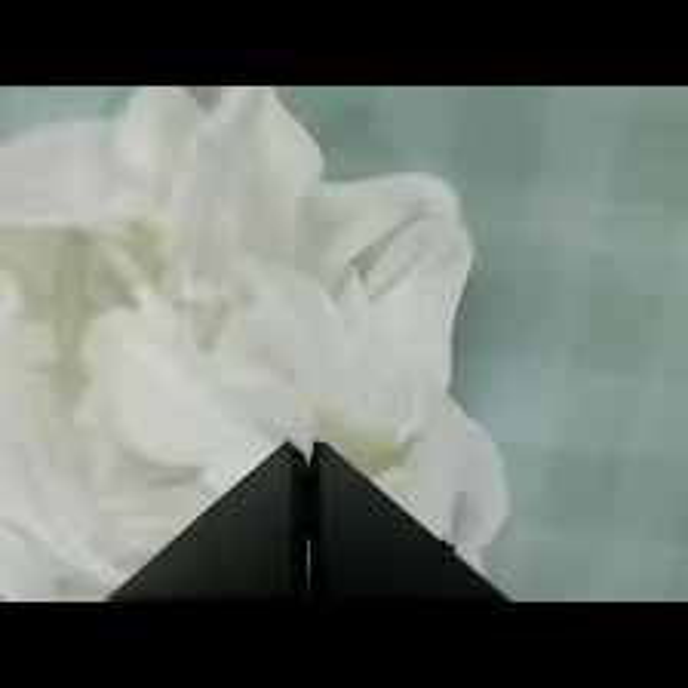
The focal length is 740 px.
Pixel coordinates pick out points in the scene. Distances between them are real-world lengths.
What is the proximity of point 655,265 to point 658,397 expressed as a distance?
6.5cm

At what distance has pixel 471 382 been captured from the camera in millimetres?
349

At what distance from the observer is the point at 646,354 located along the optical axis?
1.153ft

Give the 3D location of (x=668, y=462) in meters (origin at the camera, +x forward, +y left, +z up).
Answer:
(0.364, -0.172, -0.053)

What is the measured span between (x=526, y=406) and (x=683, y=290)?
90 mm

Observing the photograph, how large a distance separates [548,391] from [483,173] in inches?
4.25

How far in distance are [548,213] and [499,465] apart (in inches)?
4.75

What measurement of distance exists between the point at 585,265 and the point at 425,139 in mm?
94

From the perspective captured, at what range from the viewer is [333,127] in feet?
1.03

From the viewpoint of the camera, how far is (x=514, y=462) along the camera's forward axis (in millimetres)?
358

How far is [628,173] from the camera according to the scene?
0.33m

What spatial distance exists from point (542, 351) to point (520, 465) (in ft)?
0.19

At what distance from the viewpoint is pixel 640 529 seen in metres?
0.37

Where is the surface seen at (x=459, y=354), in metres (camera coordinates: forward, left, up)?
(0.345, -0.065, 0.001)

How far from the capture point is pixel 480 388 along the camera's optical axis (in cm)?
35.0

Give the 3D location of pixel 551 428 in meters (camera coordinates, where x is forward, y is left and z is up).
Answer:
(0.356, -0.111, -0.035)

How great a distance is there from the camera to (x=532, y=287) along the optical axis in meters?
0.34

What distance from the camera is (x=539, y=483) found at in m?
0.36
